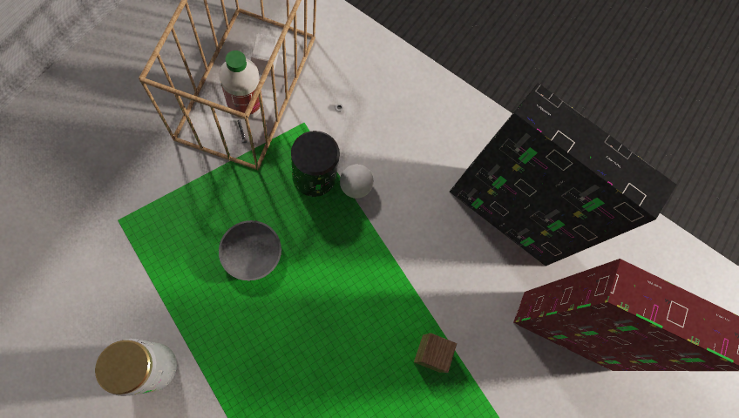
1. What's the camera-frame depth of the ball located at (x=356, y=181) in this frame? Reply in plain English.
The distance from the camera to the ball located at (x=356, y=181) is 0.852 m.
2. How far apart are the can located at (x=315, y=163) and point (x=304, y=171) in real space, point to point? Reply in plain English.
Point (x=304, y=171) lies at a distance from the can located at (x=315, y=163) of about 0.020 m.
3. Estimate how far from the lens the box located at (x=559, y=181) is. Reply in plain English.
The distance between the camera and the box located at (x=559, y=181) comes out to 0.689 m.
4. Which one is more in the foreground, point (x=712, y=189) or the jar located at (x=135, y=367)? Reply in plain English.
Looking at point (x=712, y=189) and the jar located at (x=135, y=367), what sits nearer the lens is the jar located at (x=135, y=367).
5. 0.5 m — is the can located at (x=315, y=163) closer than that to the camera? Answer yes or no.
No.
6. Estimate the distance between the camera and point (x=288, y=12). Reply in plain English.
In this image, the depth of point (x=288, y=12) is roughly 0.932 m.
